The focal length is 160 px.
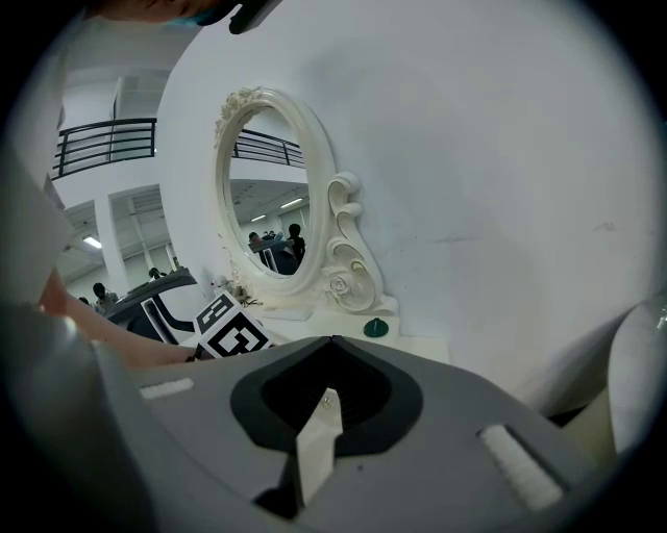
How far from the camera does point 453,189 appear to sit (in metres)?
0.231

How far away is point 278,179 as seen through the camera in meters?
3.743

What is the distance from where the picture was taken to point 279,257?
1382 mm

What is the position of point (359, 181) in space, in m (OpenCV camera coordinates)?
(0.056, -0.168, 0.306)

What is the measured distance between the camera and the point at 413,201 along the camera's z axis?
27.3 cm

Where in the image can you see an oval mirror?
[266, 197]

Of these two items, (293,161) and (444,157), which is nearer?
(444,157)

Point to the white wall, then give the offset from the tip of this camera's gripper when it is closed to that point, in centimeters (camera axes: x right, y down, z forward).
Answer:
(469, 186), offset (25.3, -18.8, 10.8)

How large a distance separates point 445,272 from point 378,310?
0.171 meters

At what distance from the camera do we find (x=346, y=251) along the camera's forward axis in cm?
34.4

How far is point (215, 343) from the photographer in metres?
0.137

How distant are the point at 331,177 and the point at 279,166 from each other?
4.480 m

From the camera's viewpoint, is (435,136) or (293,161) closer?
(435,136)

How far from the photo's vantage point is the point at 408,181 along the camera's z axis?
0.263 metres

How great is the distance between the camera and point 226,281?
70.2 centimetres

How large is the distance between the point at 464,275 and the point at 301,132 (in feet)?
1.502

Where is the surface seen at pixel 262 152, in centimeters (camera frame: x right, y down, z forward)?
(-175.7, -274.5, 329.4)

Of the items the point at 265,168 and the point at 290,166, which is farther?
the point at 290,166

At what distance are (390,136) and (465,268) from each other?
0.977 feet
